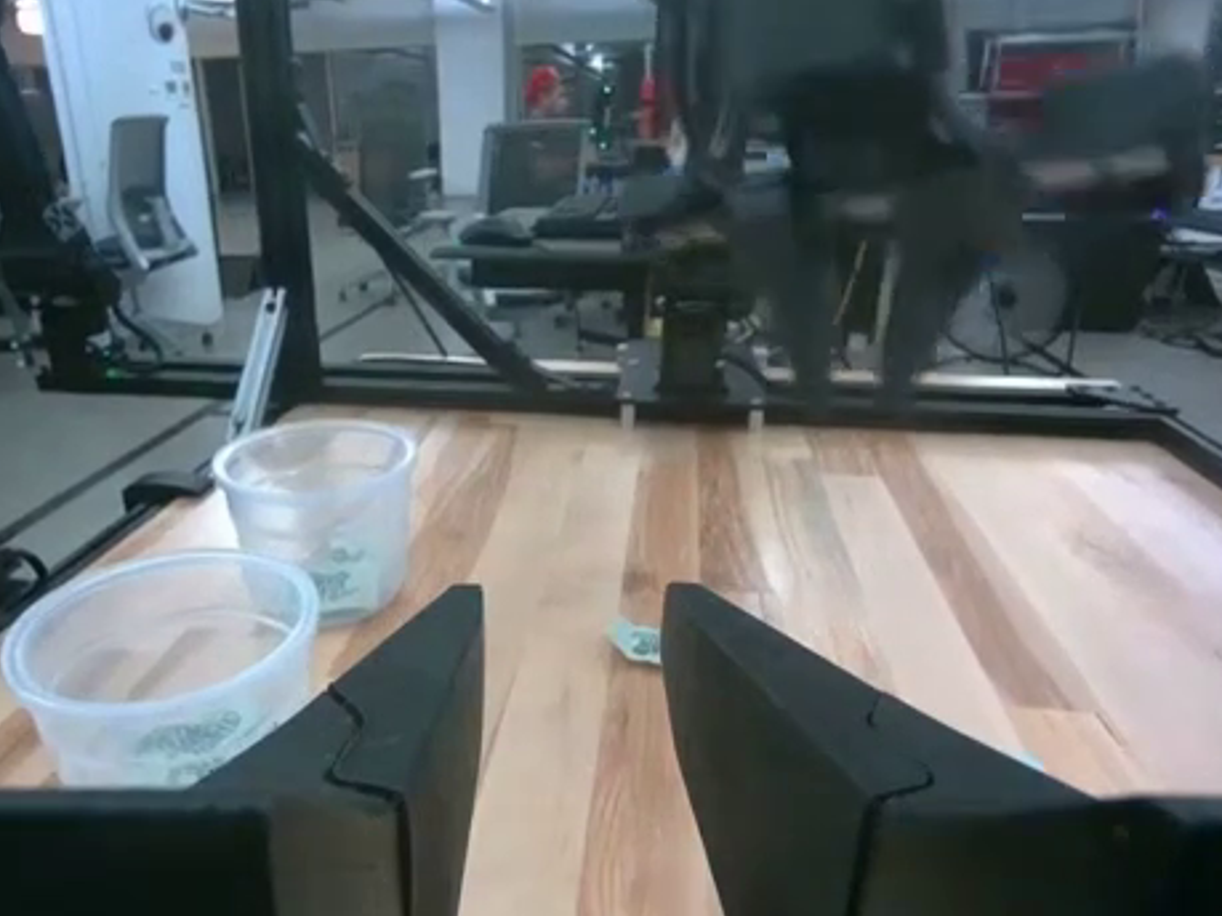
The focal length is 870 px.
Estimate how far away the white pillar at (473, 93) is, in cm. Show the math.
Real span: about 33.6 cm
Opposite edges: (440, 95), (514, 91)
Apparent span = sqrt((514 - 440)^2 + (95 - 91)^2) = 74 px
Distance from the camera = focal length * real span / apparent span = 870 * 33.6 / 74 = 395.0 cm
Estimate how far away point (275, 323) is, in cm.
76.1
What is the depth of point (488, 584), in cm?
49.3
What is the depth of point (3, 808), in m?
0.034
